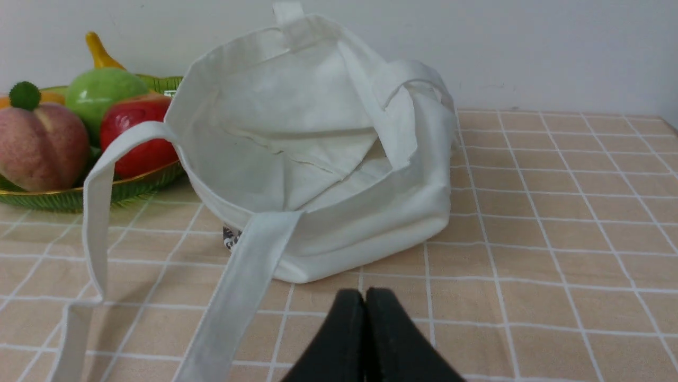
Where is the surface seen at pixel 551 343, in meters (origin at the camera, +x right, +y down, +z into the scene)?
(0.127, 0.088, 0.288)

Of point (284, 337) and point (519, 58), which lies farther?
point (519, 58)

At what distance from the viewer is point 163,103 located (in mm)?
404

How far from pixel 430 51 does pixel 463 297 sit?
306mm

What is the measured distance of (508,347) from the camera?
283 mm

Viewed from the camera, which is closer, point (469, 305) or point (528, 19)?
point (469, 305)

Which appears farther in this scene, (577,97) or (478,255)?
(577,97)

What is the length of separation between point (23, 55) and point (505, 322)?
0.577 meters

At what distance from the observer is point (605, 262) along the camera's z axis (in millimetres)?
347

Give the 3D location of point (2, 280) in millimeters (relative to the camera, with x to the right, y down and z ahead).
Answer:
(-215, 54, 308)

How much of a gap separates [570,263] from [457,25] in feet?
0.920

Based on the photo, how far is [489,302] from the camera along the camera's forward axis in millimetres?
311

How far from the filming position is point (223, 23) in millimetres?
516

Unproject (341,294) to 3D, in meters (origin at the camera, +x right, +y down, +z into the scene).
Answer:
(0.001, 0.023, 0.109)

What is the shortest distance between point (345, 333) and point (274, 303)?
0.223m

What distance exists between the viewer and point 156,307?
0.981ft

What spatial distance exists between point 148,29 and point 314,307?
1.265 ft

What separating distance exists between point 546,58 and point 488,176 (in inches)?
7.31

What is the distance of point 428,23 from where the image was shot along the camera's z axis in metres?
0.503

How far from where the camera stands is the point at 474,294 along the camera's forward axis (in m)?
0.316

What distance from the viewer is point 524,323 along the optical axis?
0.980 ft
